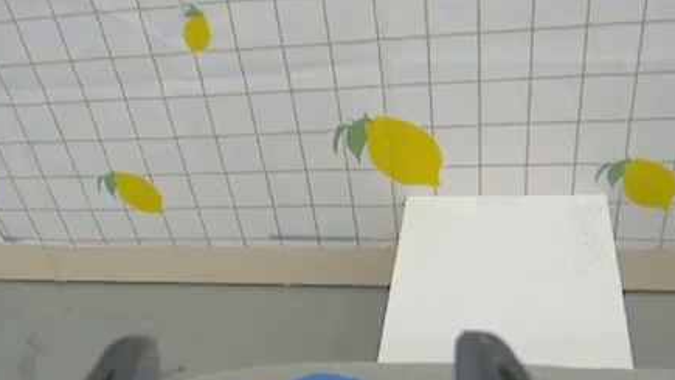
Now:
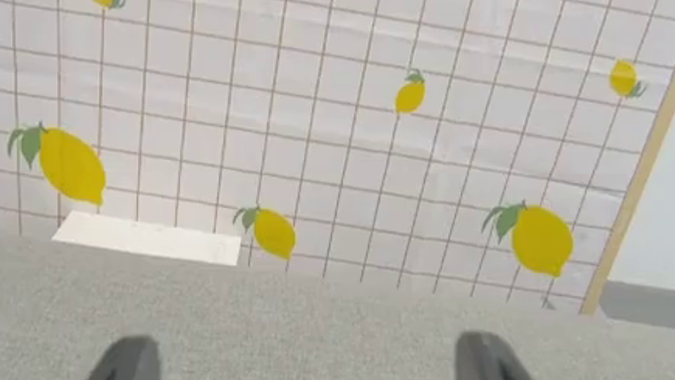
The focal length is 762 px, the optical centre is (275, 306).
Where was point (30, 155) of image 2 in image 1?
[358, 149]
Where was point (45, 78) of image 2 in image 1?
[366, 66]
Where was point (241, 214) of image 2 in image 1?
[606, 170]
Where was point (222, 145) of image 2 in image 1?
[579, 97]
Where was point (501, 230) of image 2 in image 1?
out of view
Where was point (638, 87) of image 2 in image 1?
out of view
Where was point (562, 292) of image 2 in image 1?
out of view
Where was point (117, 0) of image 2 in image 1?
out of view
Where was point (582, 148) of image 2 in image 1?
out of view
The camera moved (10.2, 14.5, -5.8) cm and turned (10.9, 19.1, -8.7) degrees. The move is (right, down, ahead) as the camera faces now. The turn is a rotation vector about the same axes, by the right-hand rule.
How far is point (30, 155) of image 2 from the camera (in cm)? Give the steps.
Same point in image 1: (358, 149)
Lens distortion: small
With the camera's turn undone = (358, 149) rotated by (-10.9, -19.1, 8.7) degrees = (114, 290)
Parallax in y = 290 − 155 = 135 px
Pixels from centre = 290 − 306 = -16 px
Depth = (focal length × move down − pixels from centre × move ahead) ÷ parallax = (762 × 14.5 − (-16) × (-5.8)) ÷ 135 = (11049 − 92.8) ÷ 135 = 10956.2 ÷ 135 = 81.2 cm
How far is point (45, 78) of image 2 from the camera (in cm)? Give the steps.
Same point in image 1: (366, 66)
Lens distortion: small
With the camera's turn undone = (366, 66) rotated by (-10.9, -19.1, 8.7) degrees = (134, 214)
Parallax in y = 214 − 78 = 136 px
Pixels from centre = 214 − 306 = -92 px
Depth = (focal length × move down − pixels from centre × move ahead) ÷ parallax = (762 × 14.5 − (-92) × (-5.8)) ÷ 136 = (11049 − 533.6) ÷ 136 = 10515.4 ÷ 136 = 77.3 cm
